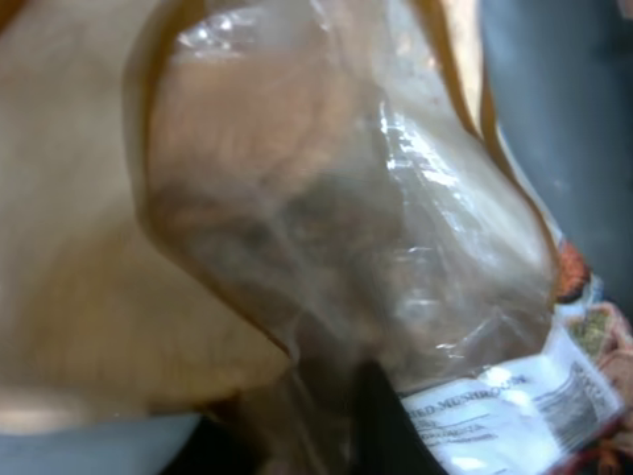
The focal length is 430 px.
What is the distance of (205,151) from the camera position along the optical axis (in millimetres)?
90

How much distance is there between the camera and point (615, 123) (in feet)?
0.334

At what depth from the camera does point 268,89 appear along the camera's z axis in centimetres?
9.2

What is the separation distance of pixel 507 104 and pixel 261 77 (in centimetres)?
5.9

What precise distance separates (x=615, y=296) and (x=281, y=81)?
0.360 ft

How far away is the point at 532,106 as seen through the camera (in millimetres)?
106

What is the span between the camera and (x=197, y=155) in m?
0.090

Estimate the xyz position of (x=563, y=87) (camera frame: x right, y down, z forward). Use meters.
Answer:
(0.057, -0.035, 0.102)

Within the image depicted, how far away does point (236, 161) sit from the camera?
0.297 ft

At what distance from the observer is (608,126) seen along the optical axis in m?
0.103

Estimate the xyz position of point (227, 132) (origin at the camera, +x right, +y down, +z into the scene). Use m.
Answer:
(-0.019, -0.022, 0.091)

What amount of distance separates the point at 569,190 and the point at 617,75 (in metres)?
0.030

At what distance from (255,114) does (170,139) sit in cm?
1.9

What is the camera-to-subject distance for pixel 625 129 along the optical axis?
0.102m

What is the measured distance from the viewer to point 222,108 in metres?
0.091

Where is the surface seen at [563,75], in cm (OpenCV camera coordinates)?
(5.6, -3.7, 10.1)
